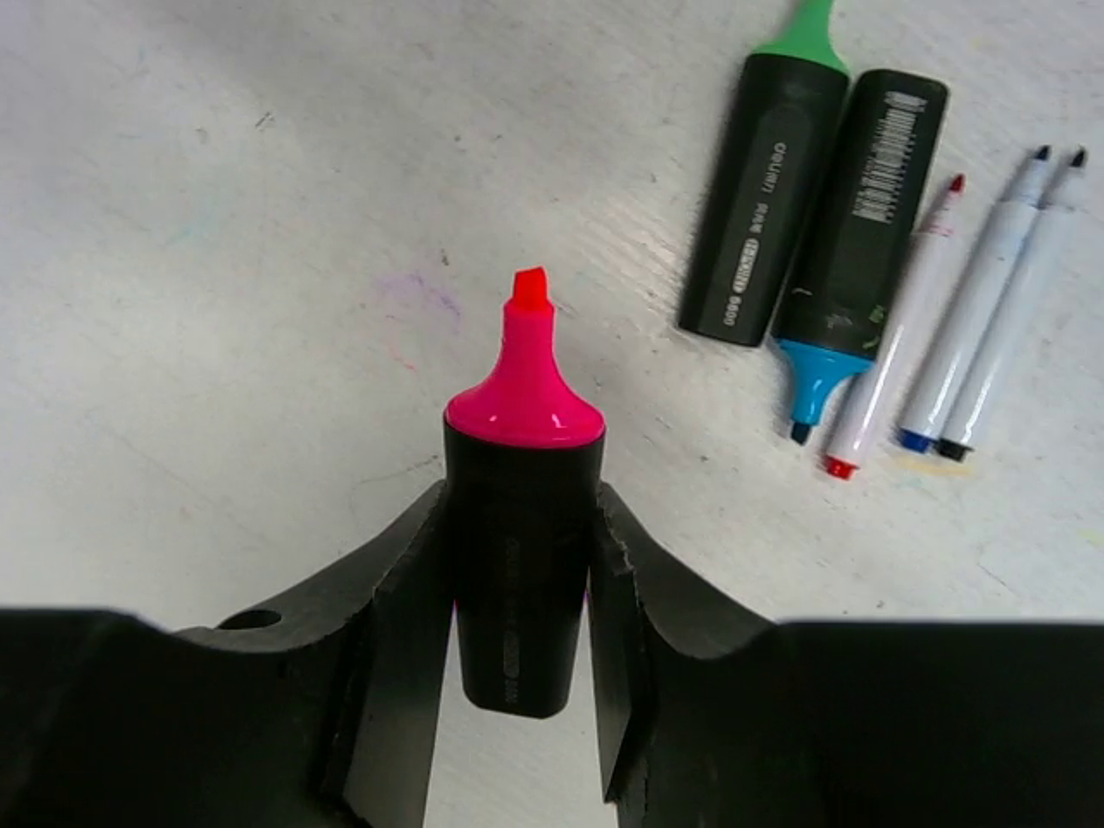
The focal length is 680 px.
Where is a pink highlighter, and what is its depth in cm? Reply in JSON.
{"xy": [523, 435], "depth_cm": 11.9}
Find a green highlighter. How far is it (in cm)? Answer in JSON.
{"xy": [790, 94], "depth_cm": 17.1}
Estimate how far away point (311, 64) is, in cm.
19.4
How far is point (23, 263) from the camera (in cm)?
21.0
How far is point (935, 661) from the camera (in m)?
0.033
